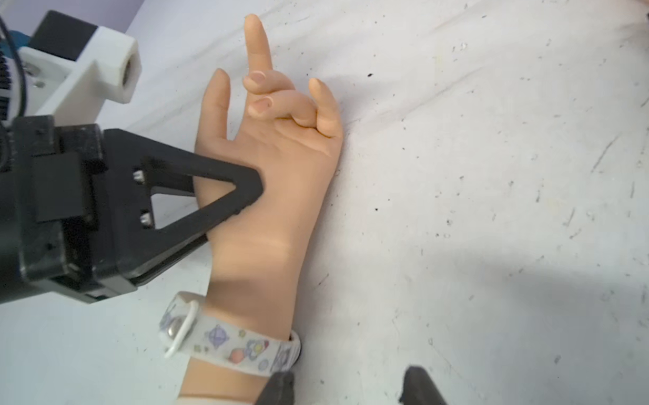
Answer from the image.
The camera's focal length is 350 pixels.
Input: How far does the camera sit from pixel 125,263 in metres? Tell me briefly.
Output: About 0.160 m from the camera.
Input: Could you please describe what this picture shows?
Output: A model hand wearing a white patterned band on its wrist lies on a scuffed white surface, with a black robotic gripper-like part reaching over it from the left.
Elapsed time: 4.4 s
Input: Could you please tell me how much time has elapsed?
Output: 4.4 s
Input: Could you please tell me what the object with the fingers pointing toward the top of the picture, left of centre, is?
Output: An artificial hand
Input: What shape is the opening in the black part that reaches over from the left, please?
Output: Roughly triangular
